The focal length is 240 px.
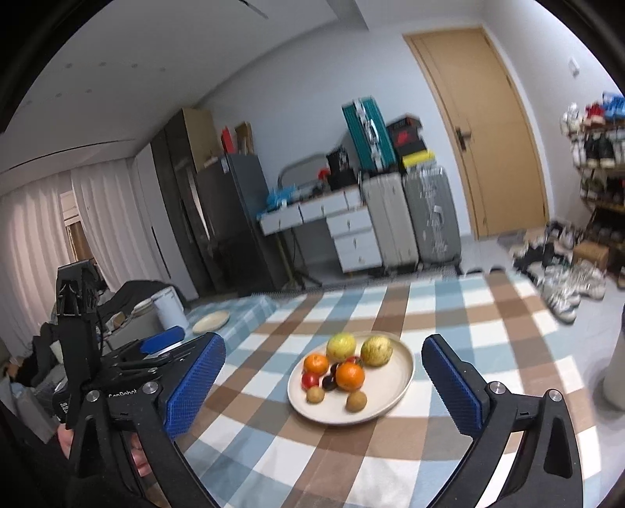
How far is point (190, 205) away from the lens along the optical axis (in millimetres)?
2440

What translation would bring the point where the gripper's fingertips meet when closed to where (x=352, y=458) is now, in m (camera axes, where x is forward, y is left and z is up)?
(0.086, -0.032, -0.185)

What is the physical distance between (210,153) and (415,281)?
260.1 centimetres

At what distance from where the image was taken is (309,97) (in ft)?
6.647

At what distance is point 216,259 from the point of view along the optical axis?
258.7cm

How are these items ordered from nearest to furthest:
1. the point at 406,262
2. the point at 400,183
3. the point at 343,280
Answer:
the point at 400,183
the point at 406,262
the point at 343,280

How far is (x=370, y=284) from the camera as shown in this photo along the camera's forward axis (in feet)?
6.198

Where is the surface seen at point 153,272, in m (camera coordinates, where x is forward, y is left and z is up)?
(2.976, 2.577, -0.035)

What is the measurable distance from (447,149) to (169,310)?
2502 mm

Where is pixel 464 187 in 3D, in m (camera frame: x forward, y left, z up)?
(1.914, -1.352, 0.790)

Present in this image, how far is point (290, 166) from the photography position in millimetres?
2301

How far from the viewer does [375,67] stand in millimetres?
1699

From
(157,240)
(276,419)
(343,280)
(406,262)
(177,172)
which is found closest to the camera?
(276,419)

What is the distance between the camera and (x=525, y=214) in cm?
174.9

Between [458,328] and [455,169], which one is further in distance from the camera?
[455,169]

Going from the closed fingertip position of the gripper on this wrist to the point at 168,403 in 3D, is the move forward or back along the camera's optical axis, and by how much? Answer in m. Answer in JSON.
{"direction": "back", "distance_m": 0.073}

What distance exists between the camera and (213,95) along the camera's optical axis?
2290 mm

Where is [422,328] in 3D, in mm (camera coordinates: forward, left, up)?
(419, -188, -111)

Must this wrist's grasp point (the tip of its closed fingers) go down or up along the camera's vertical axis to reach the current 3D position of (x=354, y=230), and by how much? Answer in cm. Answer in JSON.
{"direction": "up", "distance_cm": 35.3}

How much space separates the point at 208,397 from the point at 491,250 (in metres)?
2.183

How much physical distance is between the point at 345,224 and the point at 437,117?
1.417 m

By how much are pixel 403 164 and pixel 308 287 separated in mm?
1386

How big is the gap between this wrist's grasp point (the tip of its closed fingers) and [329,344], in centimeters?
28.4

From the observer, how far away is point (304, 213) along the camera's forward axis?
197.9 centimetres

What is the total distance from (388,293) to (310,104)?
2.306m

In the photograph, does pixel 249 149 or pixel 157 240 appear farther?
pixel 157 240
